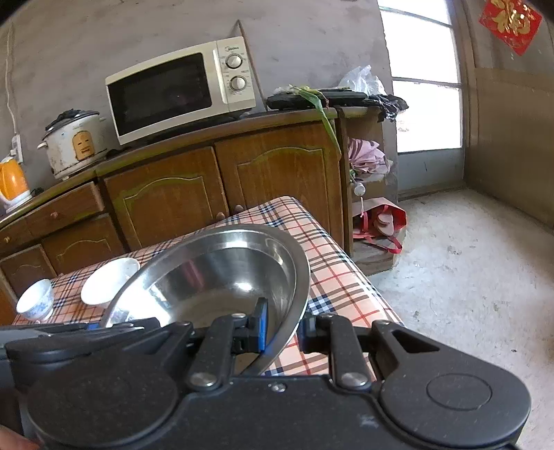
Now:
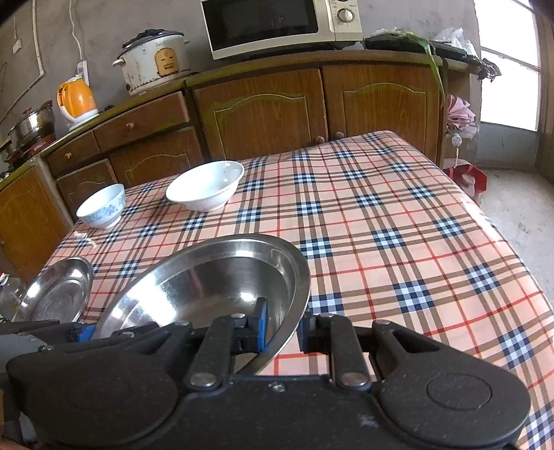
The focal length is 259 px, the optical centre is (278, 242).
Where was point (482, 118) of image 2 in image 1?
[400, 150]
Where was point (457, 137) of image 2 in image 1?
[359, 186]
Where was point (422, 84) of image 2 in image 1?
[317, 141]
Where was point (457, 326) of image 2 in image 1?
hidden
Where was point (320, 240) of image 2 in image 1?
hidden
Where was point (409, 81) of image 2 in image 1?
[303, 141]
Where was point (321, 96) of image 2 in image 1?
[217, 173]
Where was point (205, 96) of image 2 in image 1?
[114, 185]
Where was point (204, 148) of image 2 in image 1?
[120, 233]
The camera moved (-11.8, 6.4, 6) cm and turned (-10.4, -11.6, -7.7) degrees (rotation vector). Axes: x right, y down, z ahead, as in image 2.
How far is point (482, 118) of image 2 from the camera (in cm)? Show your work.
Same point in image 1: (400, 150)
Lens distortion: too large to triangulate
Estimated depth ≈ 111.4 cm
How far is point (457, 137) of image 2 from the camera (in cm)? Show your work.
Same point in image 1: (359, 186)
Lens distortion: too large to triangulate
Estimated depth ≈ 61.2 cm
